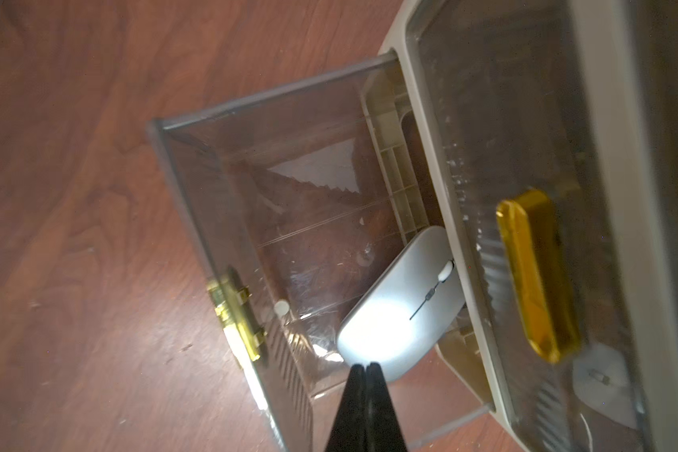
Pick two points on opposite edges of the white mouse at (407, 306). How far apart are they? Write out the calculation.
True span: about 5.7 cm
Opposite edges: (377, 280), (441, 335)
Span in pixels = sqrt((441 - 377)^2 + (335 - 280)^2) = 84 px
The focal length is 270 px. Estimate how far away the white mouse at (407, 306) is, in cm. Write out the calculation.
Distance = focal length * true span / span in pixels = 270 * 5.7 / 84 = 18.3 cm
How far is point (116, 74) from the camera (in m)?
0.160
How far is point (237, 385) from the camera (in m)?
0.190
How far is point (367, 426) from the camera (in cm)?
7.1
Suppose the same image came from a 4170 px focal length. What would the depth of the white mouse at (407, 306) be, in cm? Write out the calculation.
Distance = focal length * true span / span in pixels = 4170 * 5.7 / 84 = 283.0 cm
